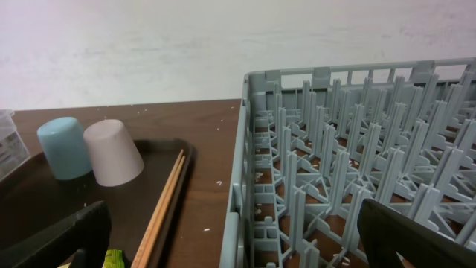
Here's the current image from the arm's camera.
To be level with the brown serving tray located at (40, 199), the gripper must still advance 20.8 centimetres.
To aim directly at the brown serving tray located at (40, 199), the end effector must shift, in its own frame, down.
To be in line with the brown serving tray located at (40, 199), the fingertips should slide 29.2 centimetres left.
